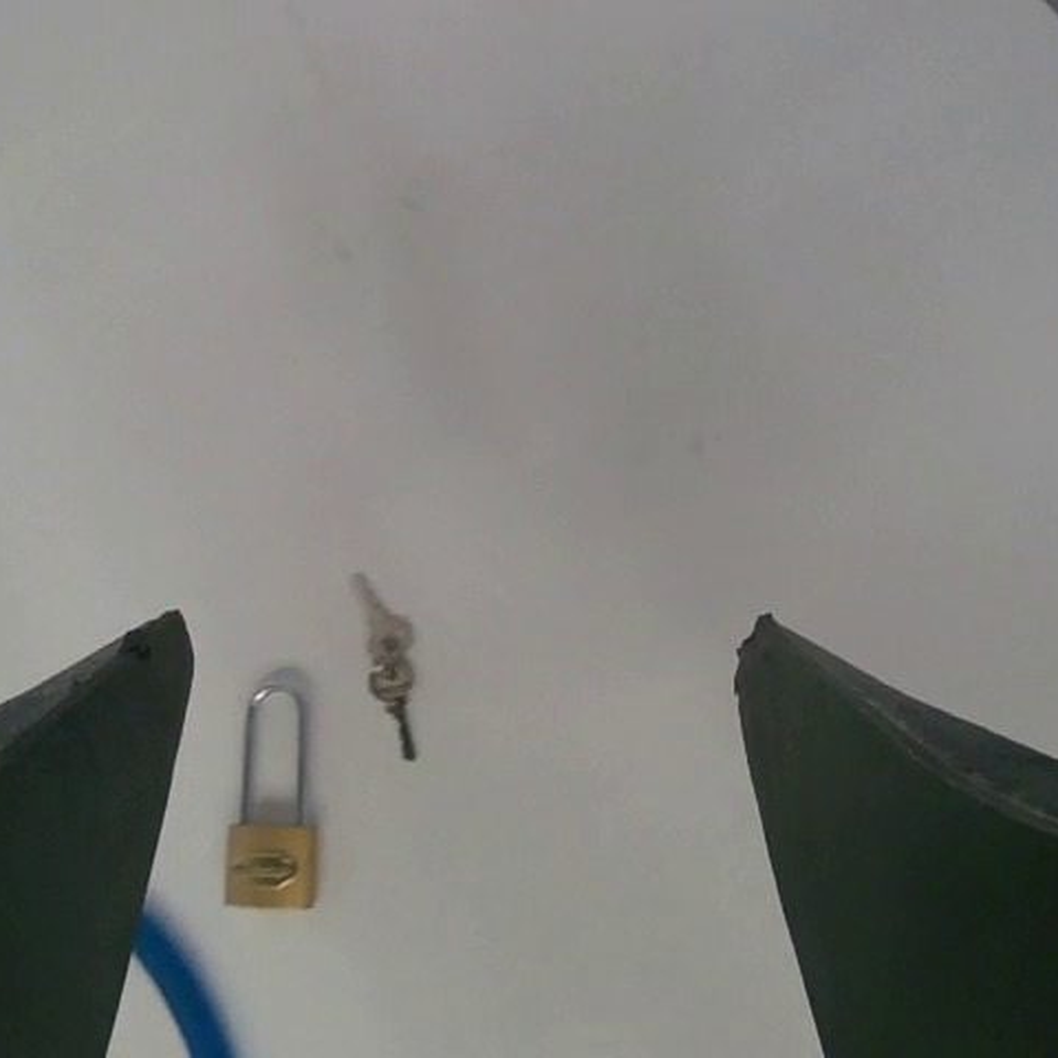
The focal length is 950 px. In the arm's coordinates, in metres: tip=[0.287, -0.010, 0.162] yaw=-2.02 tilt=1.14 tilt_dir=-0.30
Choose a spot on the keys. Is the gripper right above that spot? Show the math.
Keys: pixel (386, 660)
Where the gripper would land: (618, 694)
Error right in the picture ≈ -0.079 m
Error up in the picture ≈ 0.012 m
Picture right, in the arm's axes = (cos(yaw), sin(yaw)) = (cos(-2.02), sin(-2.02)) = (-0.434, -0.901)
Picture up, in the arm's axes = (-sin(yaw), cos(yaw)) = (0.901, -0.434)
Move = error right × picture right + error up × picture up = -0.079 × (-0.434, -0.901) + 0.012 × (0.901, -0.434) = (0.045, 0.066) m
Goal = tip + move = (0.287, -0.010) + (0.045, 0.066) = (0.332, 0.056) m
Length of the move = √(0.045² + 0.066²) = 0.080 m
Lined up (within 0.02 m)? 0.080 ≥ 0.02, so no
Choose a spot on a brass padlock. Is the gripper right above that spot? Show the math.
Brass padlock: pixel (274, 805)
Where the gripper would land: (618, 694)
Error right in the picture ≈ -0.118 m
Error up in the picture ≈ -0.037 m
Picture right, in the arm's axes = (cos(yaw), sin(yaw)) = (cos(-2.02), sin(-2.02)) = (-0.434, -0.901)
Picture up, in the arm's axes = (-sin(yaw), cos(yaw)) = (0.901, -0.434)
Move = error right × picture right + error up × picture up = -0.118 × (-0.434, -0.901) + (-0.037) × (0.901, -0.434) = (0.018, 0.122) m
Goal = tip + move = (0.287, -0.010) + (0.018, 0.122) = (0.305, 0.112) m
Length of the move = √(0.018² + 0.122²) = 0.123 m
Lined up (within 0.02 m)? 0.123 ≥ 0.02, so no
